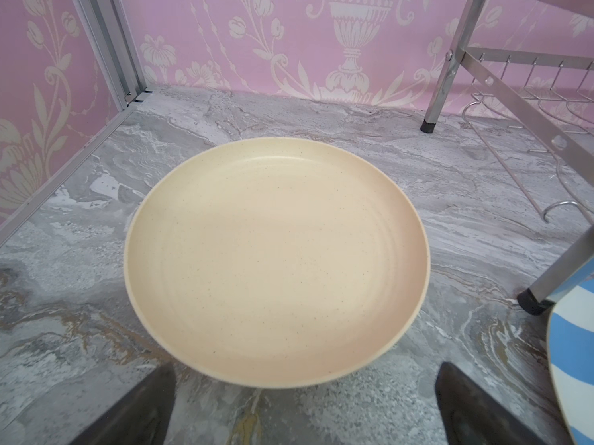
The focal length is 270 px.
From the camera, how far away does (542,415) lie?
141 millimetres

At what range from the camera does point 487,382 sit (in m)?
0.15

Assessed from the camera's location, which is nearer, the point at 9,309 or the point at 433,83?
the point at 9,309

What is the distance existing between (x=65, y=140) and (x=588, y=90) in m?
0.71

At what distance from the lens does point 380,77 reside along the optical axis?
1.284 ft

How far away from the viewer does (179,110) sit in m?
0.34

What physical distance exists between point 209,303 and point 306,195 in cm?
11.5

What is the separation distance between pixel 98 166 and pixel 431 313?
308 millimetres

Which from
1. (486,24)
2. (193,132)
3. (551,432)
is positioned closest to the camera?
(551,432)

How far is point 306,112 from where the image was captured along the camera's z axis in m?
0.35

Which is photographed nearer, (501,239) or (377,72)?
(501,239)

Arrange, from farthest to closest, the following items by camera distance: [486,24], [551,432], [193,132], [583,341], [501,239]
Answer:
[486,24]
[193,132]
[501,239]
[583,341]
[551,432]

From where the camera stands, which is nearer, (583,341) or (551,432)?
(551,432)

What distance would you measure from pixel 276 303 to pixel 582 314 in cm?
20.5

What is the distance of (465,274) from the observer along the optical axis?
199 mm

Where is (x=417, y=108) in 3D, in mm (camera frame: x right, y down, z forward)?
(178, -156, 388)

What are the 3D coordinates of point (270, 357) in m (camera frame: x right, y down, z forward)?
(-0.015, 0.070, 0.149)

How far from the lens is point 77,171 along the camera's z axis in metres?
0.25

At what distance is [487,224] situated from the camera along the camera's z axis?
23.6 cm

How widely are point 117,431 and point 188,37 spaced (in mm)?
440

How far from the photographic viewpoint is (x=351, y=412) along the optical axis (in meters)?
0.14

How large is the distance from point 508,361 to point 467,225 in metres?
0.11

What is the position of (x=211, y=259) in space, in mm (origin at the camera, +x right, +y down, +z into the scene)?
(-59, 24, 187)
